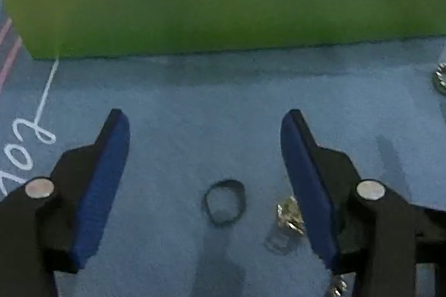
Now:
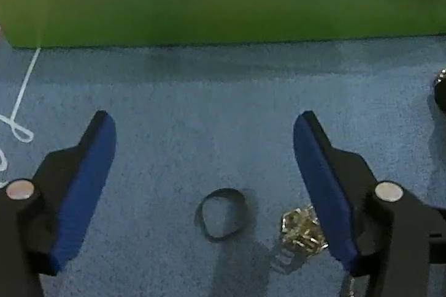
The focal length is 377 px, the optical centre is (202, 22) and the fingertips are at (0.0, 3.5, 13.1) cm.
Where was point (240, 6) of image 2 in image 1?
[239, 17]
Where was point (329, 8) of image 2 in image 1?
[320, 17]
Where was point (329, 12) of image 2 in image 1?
[322, 20]
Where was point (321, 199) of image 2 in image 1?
[304, 196]
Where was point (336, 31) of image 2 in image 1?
[328, 37]
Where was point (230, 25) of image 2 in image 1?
[230, 34]
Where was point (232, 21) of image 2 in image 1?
[233, 30]
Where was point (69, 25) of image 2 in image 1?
[85, 37]
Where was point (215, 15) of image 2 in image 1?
[216, 25]
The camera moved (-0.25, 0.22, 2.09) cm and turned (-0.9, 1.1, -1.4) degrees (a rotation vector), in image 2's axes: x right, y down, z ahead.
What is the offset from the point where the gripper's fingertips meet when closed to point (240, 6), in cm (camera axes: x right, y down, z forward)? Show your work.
Match in image 1: (239, 17)
Lens distortion: small
Without the rotation = (239, 17) rotated by (0.9, -1.1, 1.4) degrees = (232, 12)
Parallax in x = 232 - 240 = -8 px, too small to triangulate
Estimated depth ≈ 17.0 cm
Right of the camera = (x - centre x) × depth / focal length = (240 - 202) × 17.0 / 377 = 1.7 cm
Down from the camera = (y - centre y) × depth / focal length = (6 - 22) × 17.0 / 377 = -0.7 cm
Offset = (right, down, depth) - fingertips = (1.7, -0.7, 17.0) - (0.0, 3.5, 13.1) = (1.7, -4.2, 3.9) cm
Would the fingertips close on that exact spot? no
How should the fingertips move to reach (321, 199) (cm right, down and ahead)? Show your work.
Match in image 1: (304, 196)
Lens distortion: too large to triangulate
Estimated depth ≈ 8.7 cm
Right of the camera ≈ 3.1 cm
Down from the camera ≈ 4.6 cm
Offset = (right, down, depth) - fingertips = (3.1, 4.6, 8.7) - (0.0, 3.5, 13.1) = (3.1, 1.1, -4.4) cm
Would the fingertips close on that exact spot? maybe
